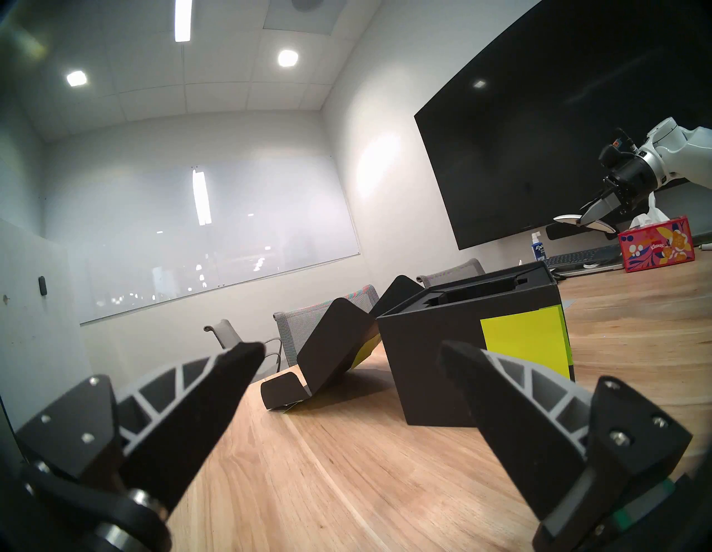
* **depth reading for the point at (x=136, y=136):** 2.22 m
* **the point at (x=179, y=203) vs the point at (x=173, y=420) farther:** The point at (x=179, y=203)
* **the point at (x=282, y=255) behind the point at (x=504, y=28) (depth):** 1.53 m
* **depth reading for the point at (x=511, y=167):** 1.27 m
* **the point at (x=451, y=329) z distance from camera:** 0.30 m
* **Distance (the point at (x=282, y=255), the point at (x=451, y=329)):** 2.52 m
